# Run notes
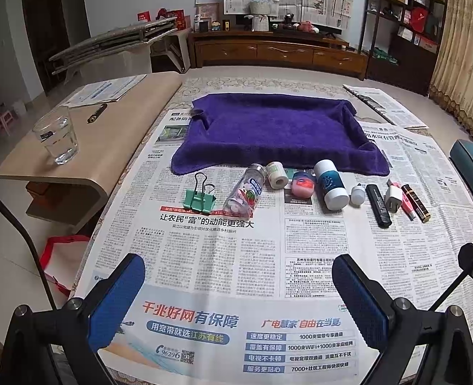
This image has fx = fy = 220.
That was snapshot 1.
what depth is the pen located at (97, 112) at Looks like 17.3 in.
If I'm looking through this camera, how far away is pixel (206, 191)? 13.4 in or so.
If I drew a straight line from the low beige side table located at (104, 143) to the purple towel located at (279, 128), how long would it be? The distance is about 13.8 in.
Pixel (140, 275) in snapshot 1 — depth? About 4.0 in.
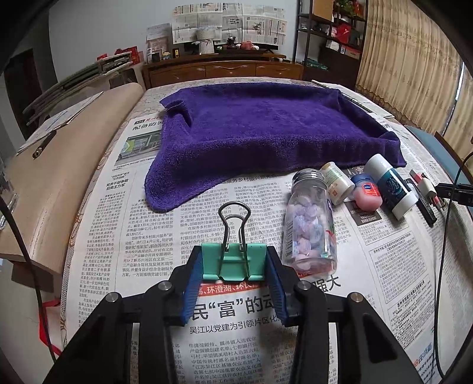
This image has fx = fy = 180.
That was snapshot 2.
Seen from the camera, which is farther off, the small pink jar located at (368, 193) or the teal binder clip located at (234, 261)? It would be the small pink jar.
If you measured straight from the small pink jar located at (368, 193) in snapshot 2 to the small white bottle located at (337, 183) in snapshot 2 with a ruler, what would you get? Around 1.6 in, point to point.
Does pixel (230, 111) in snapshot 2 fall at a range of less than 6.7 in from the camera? No
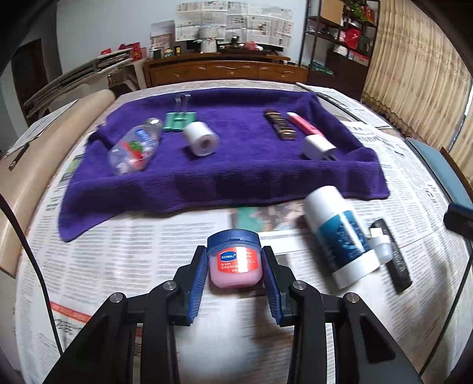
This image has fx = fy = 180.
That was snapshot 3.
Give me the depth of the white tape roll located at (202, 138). I'd say 6.9 in.
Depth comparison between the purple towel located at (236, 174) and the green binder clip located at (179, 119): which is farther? the green binder clip
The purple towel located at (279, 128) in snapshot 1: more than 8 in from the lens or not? Yes
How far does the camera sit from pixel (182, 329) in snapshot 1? I'd estimate 8.2 in.
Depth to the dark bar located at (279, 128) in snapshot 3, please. Roughly 8.7 in from the viewpoint.
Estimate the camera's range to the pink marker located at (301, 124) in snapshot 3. About 9.2 in.
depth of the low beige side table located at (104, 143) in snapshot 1 Maybe 14.5 in.
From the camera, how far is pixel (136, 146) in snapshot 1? The depth is 16.6 in.
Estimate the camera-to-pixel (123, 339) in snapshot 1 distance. Looks like 7.6 in.
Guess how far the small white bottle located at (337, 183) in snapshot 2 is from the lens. Estimated at 5.5 in.
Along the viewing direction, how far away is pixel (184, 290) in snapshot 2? Its depth is about 2.8 in.
